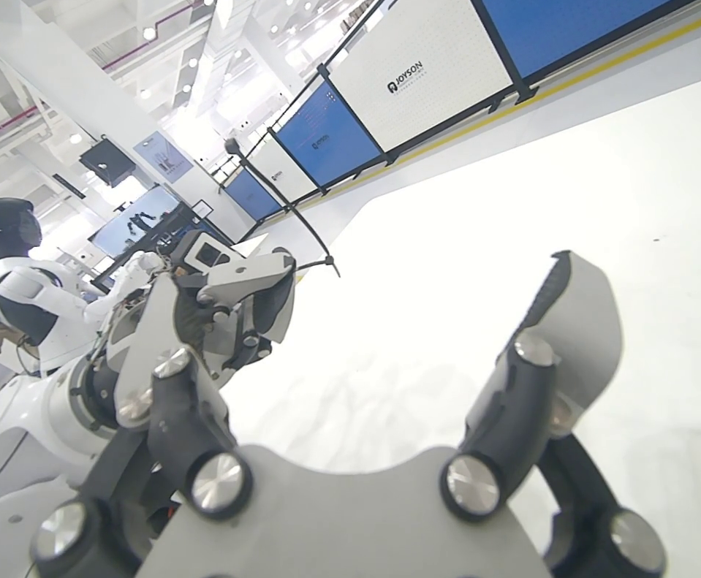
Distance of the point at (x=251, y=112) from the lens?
652.0 centimeters
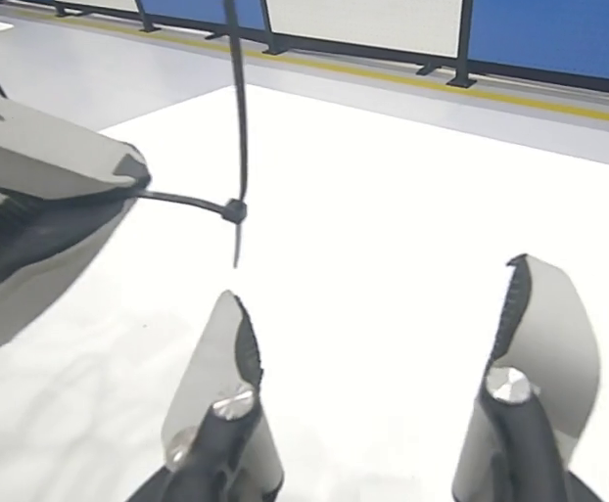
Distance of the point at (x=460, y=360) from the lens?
24.7 centimeters
